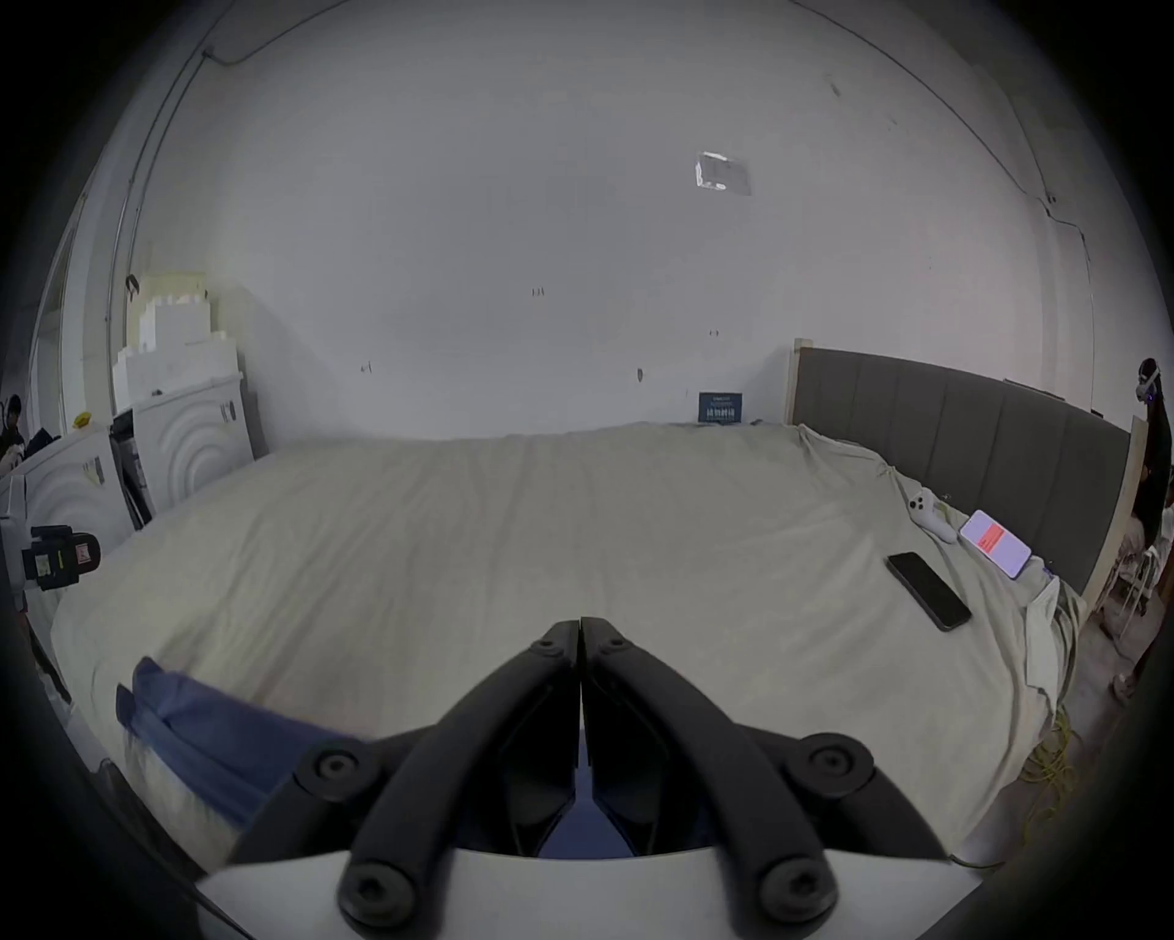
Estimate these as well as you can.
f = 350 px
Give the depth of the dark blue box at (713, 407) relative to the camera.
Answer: 119.8 cm.
